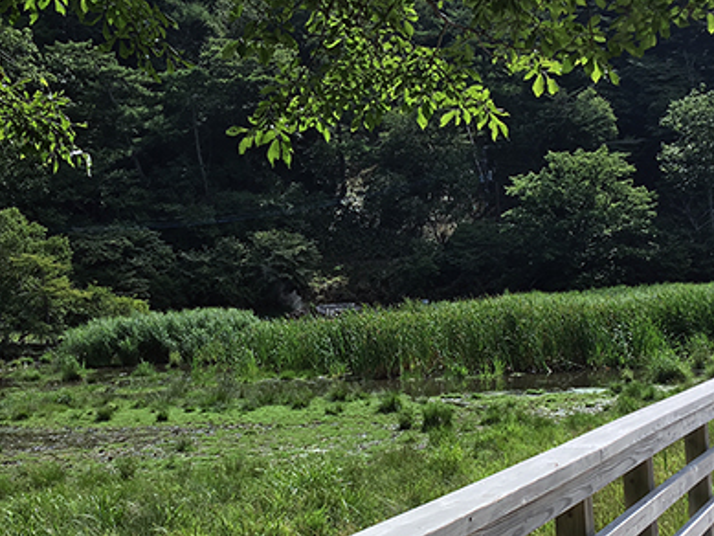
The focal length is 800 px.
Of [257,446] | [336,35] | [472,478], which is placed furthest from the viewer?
[257,446]

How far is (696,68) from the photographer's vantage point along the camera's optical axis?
65.3 metres

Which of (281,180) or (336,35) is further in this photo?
(281,180)

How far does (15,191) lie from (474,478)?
155 feet

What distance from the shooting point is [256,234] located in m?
48.8

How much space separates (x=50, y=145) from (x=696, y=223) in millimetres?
54898

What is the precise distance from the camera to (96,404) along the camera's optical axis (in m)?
15.6

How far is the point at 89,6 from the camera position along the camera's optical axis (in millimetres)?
4474

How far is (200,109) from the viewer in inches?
2182

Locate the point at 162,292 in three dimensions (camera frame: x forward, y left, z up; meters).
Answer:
(46.33, 11.20, -1.45)

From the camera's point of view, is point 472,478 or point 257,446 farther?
point 257,446

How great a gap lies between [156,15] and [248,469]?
4.95m

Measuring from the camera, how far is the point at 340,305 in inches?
1920

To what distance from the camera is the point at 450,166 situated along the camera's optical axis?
54882 millimetres

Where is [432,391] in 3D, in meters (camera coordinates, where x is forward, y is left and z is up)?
(15.33, -1.45, -2.38)

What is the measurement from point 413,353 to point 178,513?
12.6 metres

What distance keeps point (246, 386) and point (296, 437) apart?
684 cm

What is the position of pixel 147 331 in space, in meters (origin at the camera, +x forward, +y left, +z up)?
(25.47, 6.64, -2.02)

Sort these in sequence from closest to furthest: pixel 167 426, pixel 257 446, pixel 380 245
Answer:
pixel 257 446, pixel 167 426, pixel 380 245

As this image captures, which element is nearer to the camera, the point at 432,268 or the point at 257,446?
the point at 257,446

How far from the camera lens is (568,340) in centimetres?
1767

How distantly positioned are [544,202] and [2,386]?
3501cm

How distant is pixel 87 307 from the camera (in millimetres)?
35526
